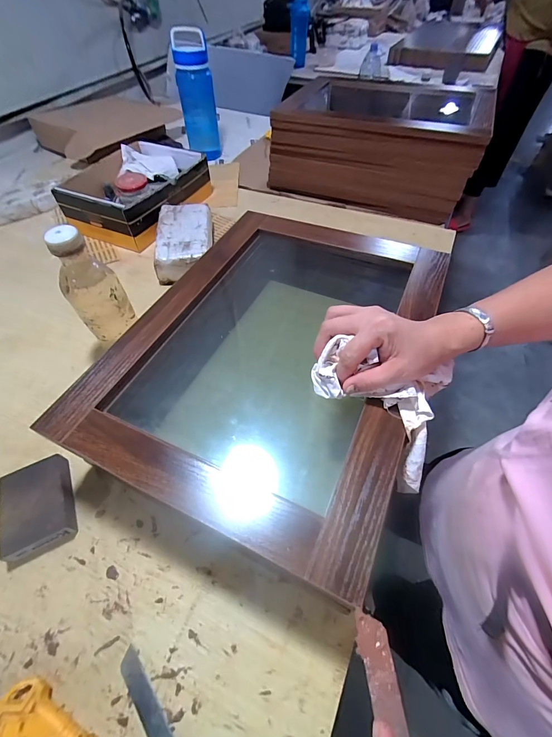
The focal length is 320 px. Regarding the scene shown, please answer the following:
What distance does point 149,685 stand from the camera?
300 mm

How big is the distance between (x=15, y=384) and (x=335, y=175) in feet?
2.67

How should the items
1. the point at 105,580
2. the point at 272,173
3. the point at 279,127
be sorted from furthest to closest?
1. the point at 272,173
2. the point at 279,127
3. the point at 105,580

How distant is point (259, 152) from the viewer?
41.68 inches

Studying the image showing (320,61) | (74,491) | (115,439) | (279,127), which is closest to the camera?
(115,439)

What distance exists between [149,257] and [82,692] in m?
0.69

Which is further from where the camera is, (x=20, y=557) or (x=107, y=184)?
(x=107, y=184)

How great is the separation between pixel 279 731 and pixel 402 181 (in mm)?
938

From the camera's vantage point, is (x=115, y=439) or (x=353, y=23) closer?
(x=115, y=439)

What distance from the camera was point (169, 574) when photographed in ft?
1.15

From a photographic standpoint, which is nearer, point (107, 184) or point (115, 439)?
point (115, 439)

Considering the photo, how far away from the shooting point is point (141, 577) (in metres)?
0.35

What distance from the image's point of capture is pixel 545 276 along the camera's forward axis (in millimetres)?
324

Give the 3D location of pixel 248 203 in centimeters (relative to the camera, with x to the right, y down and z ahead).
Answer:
(-7.3, -44.3, 85.9)

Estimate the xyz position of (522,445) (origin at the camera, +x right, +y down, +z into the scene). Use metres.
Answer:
(0.203, 0.063, 0.263)

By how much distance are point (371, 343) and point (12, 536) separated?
0.44 meters

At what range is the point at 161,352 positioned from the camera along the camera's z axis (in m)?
0.40

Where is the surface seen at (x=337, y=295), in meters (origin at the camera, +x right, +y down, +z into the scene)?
(0.109, -0.130, 0.572)

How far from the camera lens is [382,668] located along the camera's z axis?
200 millimetres

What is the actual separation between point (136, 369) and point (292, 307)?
0.965 feet

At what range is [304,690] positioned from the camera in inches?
11.56

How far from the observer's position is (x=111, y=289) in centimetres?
44.0

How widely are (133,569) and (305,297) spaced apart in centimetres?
47.2
